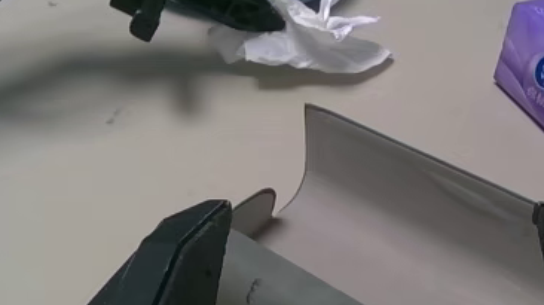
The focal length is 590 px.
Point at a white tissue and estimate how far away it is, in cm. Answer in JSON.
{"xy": [315, 40], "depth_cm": 37.5}
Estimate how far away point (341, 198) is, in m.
0.285
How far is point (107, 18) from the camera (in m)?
0.429
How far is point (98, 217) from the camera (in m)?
0.268
